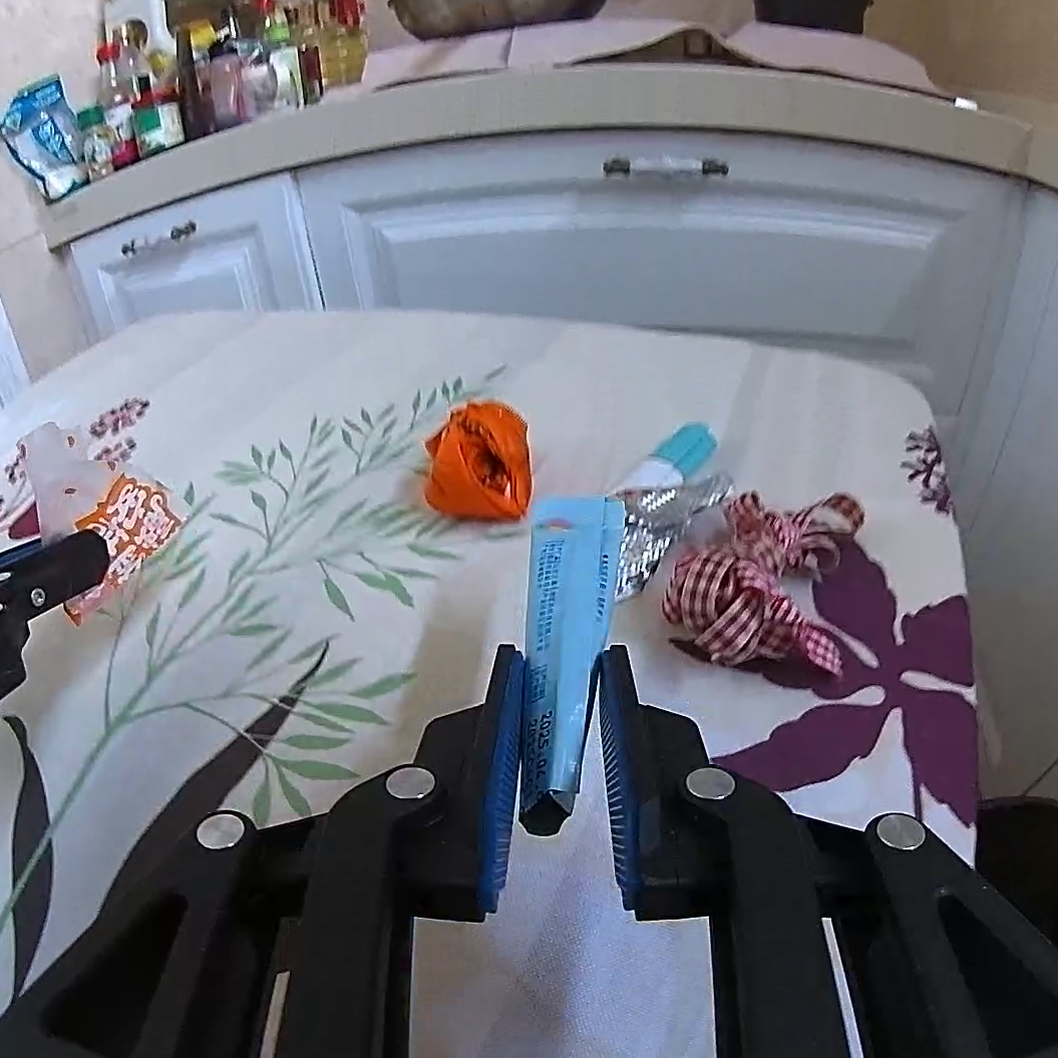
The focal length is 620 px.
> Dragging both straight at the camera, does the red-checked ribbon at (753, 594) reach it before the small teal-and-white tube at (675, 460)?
yes
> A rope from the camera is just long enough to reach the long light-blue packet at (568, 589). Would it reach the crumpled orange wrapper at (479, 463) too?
no
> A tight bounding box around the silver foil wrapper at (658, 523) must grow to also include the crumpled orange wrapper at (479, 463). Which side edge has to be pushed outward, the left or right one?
left
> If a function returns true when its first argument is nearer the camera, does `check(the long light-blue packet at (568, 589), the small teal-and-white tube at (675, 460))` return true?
yes
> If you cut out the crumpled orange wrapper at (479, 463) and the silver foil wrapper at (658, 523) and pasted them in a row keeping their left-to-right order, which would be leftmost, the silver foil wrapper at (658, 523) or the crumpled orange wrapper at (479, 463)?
the crumpled orange wrapper
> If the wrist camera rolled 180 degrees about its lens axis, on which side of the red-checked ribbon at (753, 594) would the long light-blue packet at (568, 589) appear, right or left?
right
